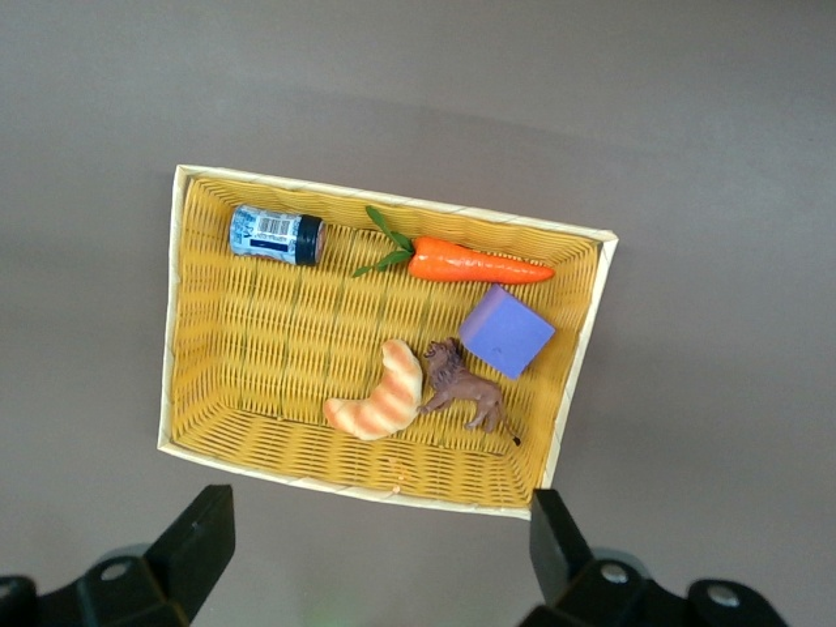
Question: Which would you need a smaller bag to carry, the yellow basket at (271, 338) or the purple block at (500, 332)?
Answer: The purple block.

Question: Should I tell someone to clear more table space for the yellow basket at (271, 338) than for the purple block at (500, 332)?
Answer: Yes.

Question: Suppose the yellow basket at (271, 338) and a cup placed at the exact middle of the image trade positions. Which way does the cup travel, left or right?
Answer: Left.

